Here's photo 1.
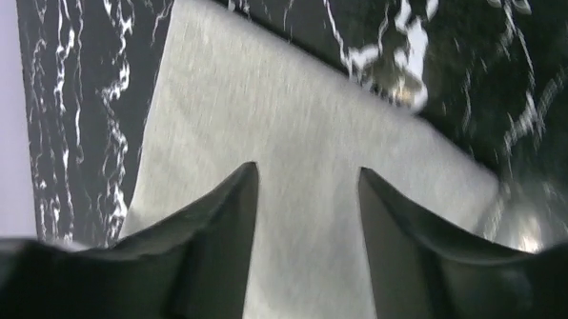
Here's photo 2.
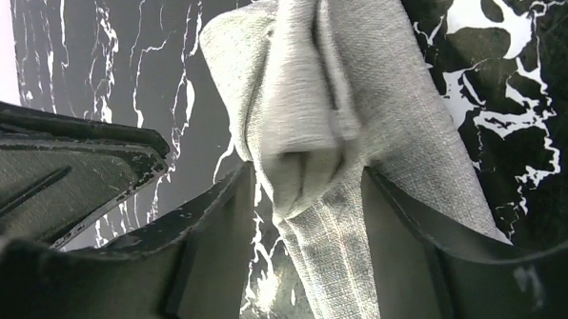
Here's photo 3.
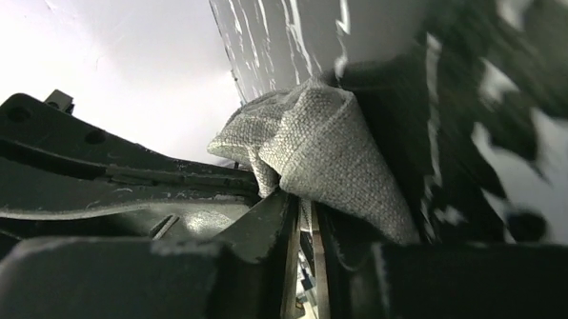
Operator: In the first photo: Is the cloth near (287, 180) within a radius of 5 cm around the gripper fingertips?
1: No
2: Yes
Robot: 1
